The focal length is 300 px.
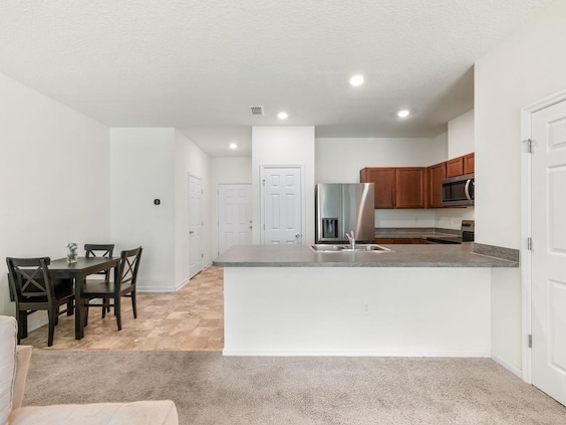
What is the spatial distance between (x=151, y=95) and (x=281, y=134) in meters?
2.00

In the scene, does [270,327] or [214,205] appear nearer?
[270,327]

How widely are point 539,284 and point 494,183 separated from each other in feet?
2.79

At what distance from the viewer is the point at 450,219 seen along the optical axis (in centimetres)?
513

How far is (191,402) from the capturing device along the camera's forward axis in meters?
2.03

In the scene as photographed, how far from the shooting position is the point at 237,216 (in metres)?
7.38

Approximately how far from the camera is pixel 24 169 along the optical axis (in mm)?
3198

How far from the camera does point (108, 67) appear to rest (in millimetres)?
2776

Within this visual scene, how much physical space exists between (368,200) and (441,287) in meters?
2.22

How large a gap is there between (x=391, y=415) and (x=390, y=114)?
3.63m

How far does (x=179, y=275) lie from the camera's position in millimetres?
5143

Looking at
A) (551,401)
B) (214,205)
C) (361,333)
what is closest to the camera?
(551,401)

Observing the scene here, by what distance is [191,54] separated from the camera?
102 inches

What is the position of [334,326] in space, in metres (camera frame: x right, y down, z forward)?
(0.46, 1.01, 2.73)

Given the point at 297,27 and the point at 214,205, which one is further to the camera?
the point at 214,205

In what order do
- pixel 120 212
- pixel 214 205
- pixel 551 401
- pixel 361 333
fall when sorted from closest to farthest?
pixel 551 401 → pixel 361 333 → pixel 120 212 → pixel 214 205

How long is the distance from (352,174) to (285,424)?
445 cm

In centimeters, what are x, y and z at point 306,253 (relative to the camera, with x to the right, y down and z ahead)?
(22, 39, 286)

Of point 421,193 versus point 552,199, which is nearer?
point 552,199

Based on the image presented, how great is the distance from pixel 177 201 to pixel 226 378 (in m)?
3.34

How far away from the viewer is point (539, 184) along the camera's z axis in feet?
7.15

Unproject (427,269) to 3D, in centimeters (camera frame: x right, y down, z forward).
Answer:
(127, 51, 273)

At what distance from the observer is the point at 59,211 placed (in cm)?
373
